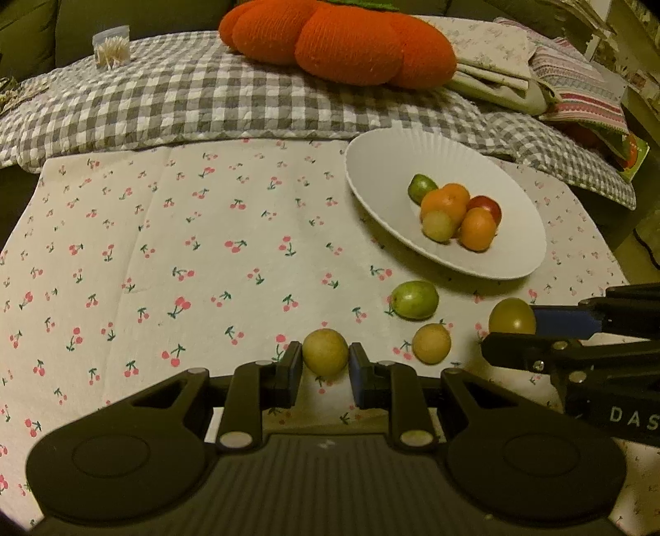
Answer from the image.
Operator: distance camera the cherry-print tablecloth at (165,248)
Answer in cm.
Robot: Around 22.4 centimeters
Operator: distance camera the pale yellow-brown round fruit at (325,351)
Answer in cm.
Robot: Around 14.6 centimeters
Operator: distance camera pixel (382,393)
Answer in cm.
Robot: Around 10.0 centimeters
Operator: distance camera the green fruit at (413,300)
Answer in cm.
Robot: Around 20.5 centimeters
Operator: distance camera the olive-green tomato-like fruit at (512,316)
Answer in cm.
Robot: Around 14.4 centimeters
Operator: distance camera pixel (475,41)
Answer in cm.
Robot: Around 45.9 centimeters
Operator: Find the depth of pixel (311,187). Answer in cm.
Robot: Around 28.7 centimeters
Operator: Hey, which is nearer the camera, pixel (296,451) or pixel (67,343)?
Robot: Pixel (296,451)
